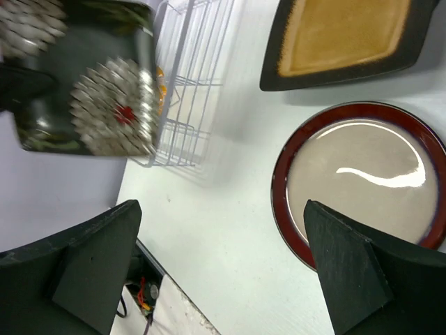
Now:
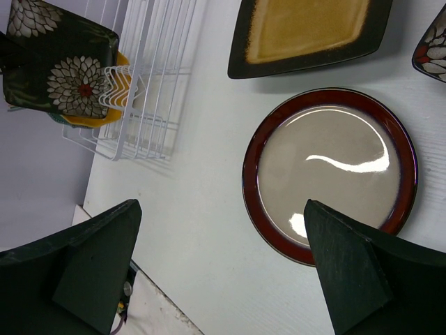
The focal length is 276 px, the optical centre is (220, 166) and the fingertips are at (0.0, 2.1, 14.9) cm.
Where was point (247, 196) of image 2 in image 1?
[276, 207]
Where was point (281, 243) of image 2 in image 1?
[308, 255]
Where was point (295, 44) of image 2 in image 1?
[329, 57]
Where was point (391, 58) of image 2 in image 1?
[429, 72]
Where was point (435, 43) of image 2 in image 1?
out of view
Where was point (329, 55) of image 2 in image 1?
[363, 69]
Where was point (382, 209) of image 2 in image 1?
[418, 226]
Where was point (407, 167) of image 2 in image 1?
[445, 184]
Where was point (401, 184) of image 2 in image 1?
[439, 202]
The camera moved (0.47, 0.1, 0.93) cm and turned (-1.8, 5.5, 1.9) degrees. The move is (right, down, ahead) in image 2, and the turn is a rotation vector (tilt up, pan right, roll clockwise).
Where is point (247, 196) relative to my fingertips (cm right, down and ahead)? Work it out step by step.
Same point in image 1: (276, 207)
Lens distortion: small
Without the rotation = (276, 207) rotated by (1.8, -5.5, -1.9) degrees = (250, 196)
Parallax in x = 250 − 247 = 3 px, too small to triangulate
Depth by eye ≈ 37.2 cm
Right of the camera = (x − centre x) × depth ÷ focal length = (247 − 220) × 37.2 ÷ 276 = 3.6 cm
Down from the camera = (y − centre y) × depth ÷ focal length = (196 − 166) × 37.2 ÷ 276 = 4.0 cm
From the fingertips = (right, down, depth) − fingertips = (3.6, 4.0, 37.2) − (0.0, 2.1, 14.9) = (3.6, 1.9, 22.3) cm
Is that point where the fingertips would close? no
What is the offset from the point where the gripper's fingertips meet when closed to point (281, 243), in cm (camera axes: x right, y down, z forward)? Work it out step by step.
Same point in image 1: (308, 255)
Lens distortion: small
Without the rotation = (308, 255) rotated by (1.8, -5.5, -1.9) degrees = (282, 241)
Parallax in y = 241 − 243 = -2 px, too small to triangulate
Depth by eye ≈ 33.6 cm
Right of the camera = (x − centre x) × depth ÷ focal length = (281 − 220) × 33.6 ÷ 276 = 7.4 cm
Down from the camera = (y − centre y) × depth ÷ focal length = (243 − 166) × 33.6 ÷ 276 = 9.4 cm
From the fingertips = (right, down, depth) − fingertips = (7.4, 9.4, 33.6) − (0.0, 2.1, 14.9) = (7.4, 7.3, 18.7) cm
Is that point where the fingertips would close? no
